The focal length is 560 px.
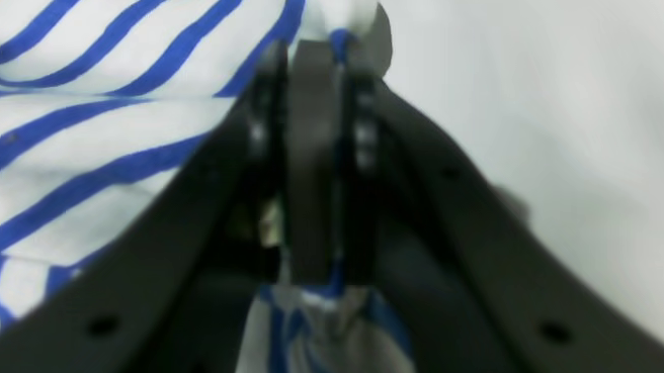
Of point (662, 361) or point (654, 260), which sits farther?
point (654, 260)

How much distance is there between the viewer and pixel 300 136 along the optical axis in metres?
0.091

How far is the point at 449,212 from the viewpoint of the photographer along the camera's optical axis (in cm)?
7.5

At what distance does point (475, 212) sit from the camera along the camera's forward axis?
0.076 metres

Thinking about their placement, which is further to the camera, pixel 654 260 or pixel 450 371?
pixel 654 260

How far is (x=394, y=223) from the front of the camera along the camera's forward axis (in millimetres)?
89

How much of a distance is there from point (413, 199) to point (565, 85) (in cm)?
8.1

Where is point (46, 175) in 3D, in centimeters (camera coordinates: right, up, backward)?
(-7.2, 0.3, -13.9)

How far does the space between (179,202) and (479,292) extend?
0.042 metres

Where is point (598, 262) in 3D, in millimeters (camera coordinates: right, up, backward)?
(67, -19, -142)

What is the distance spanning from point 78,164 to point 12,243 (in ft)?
0.086

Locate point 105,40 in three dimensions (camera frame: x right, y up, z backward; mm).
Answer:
(-63, 41, -151)

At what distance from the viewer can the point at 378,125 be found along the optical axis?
9.4 cm

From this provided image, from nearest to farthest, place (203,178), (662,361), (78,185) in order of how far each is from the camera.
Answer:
(662,361) → (203,178) → (78,185)

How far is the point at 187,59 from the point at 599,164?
111 millimetres

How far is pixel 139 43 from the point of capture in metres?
0.150

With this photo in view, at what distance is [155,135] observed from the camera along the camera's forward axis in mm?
138

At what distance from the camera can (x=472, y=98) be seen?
0.469 ft

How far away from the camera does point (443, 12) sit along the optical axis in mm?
143

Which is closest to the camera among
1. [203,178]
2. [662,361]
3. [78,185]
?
[662,361]

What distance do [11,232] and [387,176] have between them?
0.104 metres

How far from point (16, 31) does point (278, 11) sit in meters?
0.077
